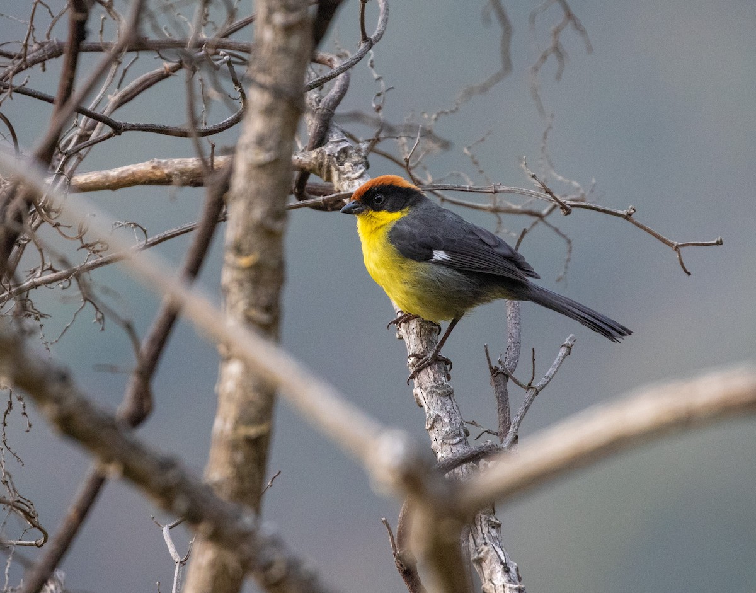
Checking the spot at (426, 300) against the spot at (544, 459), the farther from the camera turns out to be the spot at (426, 300).
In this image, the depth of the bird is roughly 0.603 meters.
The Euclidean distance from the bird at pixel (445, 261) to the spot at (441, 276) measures 0.014 meters.
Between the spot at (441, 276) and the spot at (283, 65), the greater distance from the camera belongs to the spot at (441, 276).
